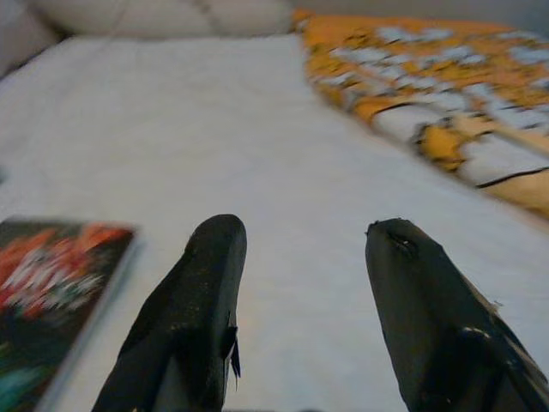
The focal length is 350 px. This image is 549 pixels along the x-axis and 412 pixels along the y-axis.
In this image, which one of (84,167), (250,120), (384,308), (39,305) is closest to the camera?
(384,308)

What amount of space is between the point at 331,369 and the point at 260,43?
90.5 centimetres

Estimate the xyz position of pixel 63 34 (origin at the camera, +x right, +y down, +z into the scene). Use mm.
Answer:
(-599, -496, 971)

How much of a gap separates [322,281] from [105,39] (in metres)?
0.928

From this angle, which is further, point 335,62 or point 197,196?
point 335,62

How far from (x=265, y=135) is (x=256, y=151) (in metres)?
0.055

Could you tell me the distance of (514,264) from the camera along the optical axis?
1.160 ft

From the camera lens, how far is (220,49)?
0.905 m

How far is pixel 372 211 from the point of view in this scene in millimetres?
413

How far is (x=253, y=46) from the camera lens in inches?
36.76

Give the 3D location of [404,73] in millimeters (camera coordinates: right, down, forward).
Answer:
(291, -318, 802)

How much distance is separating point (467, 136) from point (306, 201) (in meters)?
0.268

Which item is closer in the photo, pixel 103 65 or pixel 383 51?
pixel 103 65

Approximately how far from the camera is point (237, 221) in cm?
9.4

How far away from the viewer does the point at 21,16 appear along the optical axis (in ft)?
2.703

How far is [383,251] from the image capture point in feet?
0.306

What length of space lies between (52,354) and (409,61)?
3.047 feet

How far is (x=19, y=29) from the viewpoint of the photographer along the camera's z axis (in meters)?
0.811

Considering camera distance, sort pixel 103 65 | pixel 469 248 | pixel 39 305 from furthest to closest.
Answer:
pixel 103 65
pixel 469 248
pixel 39 305

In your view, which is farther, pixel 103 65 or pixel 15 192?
pixel 103 65

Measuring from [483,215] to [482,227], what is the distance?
0.024 metres

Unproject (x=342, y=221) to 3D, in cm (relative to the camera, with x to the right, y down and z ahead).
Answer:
(7.3, 1.1, 39.7)

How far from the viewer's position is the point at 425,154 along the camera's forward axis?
0.503 metres
